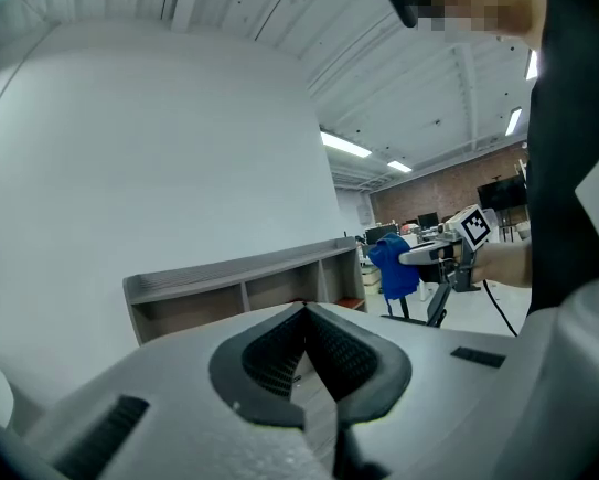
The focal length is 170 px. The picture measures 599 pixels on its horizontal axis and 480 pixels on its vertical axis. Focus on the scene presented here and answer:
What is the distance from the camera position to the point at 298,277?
754mm

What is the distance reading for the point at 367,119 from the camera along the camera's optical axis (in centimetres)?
207.9

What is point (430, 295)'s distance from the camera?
91.93 inches

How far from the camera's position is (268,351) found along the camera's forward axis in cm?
8.0

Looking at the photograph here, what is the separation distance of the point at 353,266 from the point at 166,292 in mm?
790

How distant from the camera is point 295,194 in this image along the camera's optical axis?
31.80 inches

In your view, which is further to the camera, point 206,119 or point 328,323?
point 206,119

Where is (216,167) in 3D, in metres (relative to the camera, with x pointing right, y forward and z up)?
(-0.337, 0.594, 0.288)

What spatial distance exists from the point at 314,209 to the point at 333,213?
0.483ft

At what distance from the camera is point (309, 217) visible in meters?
0.843

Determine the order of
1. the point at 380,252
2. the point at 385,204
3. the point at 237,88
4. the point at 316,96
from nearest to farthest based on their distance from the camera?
the point at 380,252, the point at 237,88, the point at 316,96, the point at 385,204

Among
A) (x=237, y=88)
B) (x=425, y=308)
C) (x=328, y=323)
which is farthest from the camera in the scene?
(x=425, y=308)

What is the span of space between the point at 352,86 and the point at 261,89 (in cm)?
136.6

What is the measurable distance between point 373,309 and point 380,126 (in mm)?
2948

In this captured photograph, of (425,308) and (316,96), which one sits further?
(425,308)

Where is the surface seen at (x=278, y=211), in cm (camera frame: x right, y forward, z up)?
(-9.5, 74.1, 12.9)

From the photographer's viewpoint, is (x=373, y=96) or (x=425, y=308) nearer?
(x=373, y=96)

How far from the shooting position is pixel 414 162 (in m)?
3.850

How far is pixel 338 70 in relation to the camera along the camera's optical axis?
3.821ft

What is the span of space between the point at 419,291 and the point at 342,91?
10.947 ft

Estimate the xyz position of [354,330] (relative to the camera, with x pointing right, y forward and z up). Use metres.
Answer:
(0.027, 0.077, -0.046)

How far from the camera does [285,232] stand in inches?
29.53

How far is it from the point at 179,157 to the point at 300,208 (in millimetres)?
579
